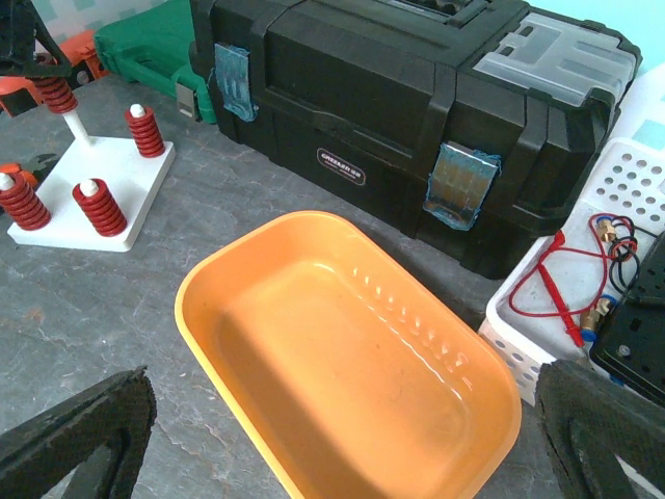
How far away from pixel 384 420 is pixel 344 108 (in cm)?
26.1

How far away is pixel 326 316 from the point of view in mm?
364

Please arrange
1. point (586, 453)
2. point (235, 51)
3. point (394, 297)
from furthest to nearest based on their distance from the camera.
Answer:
point (235, 51)
point (394, 297)
point (586, 453)

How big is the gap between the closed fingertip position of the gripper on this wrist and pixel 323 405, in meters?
0.239

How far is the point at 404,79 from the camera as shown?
1.004 ft

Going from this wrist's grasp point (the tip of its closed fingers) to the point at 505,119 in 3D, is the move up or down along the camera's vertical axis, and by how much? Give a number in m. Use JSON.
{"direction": "up", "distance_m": 0.122}

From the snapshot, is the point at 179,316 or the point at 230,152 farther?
the point at 230,152

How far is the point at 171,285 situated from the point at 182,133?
0.230m

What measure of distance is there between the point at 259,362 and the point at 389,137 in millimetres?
218

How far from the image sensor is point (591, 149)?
26.7 cm

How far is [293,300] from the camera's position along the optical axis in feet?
1.220

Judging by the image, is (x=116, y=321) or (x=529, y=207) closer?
(x=529, y=207)

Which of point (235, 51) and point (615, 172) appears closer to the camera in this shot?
point (235, 51)

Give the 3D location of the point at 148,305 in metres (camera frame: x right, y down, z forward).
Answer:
(-0.166, 0.052, 0.367)

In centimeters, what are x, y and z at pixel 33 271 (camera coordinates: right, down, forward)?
(-28.4, 2.3, 38.3)

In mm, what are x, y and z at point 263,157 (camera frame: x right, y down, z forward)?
(-81, -110, 492)

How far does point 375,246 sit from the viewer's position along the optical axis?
33.7 centimetres

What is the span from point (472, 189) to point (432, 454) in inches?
7.98

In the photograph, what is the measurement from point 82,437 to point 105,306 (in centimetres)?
33.4

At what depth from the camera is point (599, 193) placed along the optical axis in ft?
1.481

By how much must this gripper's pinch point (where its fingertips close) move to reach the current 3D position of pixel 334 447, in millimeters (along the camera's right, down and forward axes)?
(2, 115, 202)

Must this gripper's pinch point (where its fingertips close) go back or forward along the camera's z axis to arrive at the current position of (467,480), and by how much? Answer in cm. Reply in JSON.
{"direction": "forward", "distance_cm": 14.2}

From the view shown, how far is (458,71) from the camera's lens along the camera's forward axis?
0.970 feet

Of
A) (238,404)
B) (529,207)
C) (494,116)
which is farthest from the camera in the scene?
(529,207)

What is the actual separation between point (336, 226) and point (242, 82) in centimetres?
17.9

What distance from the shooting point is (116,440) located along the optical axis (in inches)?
3.30

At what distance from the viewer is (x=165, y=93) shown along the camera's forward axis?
0.546m
